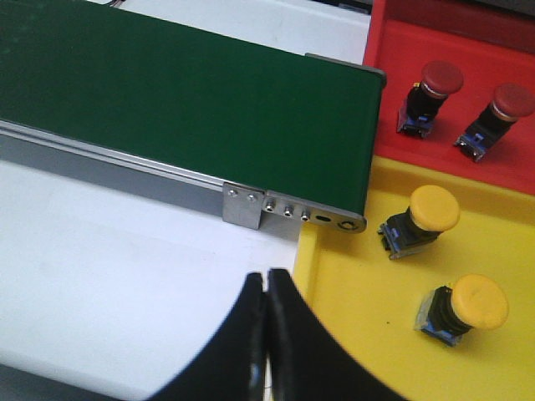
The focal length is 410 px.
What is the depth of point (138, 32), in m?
0.38
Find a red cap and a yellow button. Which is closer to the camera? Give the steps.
Red cap: at (440, 75), depth: about 37.1 cm
Yellow button: at (480, 304), depth: about 27.6 cm
Comparison: 27.6 < 37.1
Closer to the camera: yellow button
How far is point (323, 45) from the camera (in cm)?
49.0
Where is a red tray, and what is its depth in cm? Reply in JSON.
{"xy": [489, 42], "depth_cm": 51.3}
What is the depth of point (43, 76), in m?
0.34
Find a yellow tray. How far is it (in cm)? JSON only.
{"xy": [366, 296], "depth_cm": 34.6}
